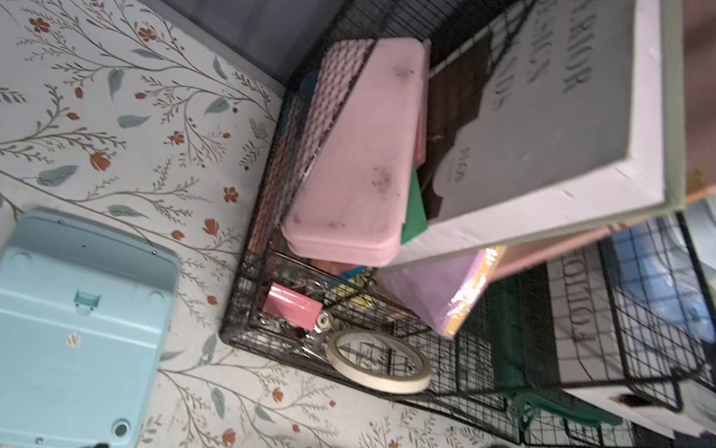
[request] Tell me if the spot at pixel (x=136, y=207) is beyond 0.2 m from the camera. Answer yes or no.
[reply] Yes.
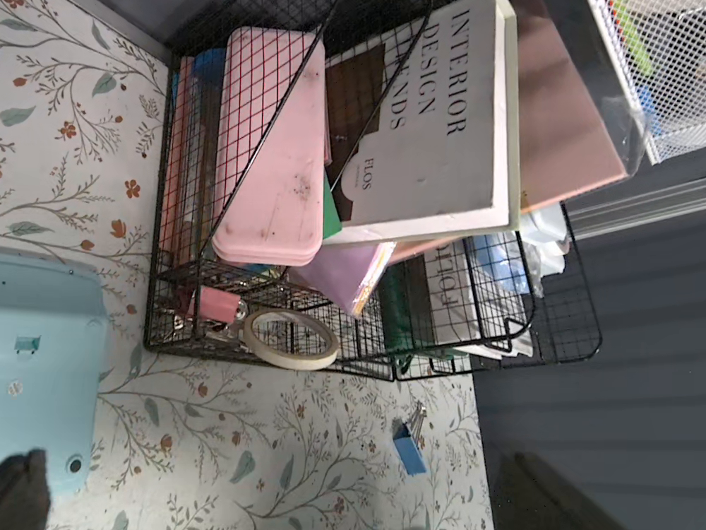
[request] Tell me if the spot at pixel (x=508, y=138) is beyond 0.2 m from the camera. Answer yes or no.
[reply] Yes.
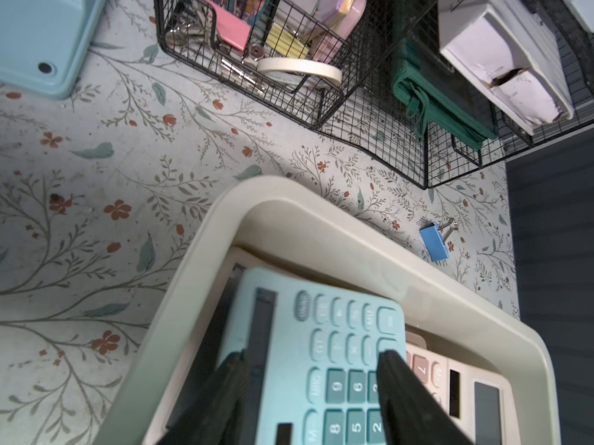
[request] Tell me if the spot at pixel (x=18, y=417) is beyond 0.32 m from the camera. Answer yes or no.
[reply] No.
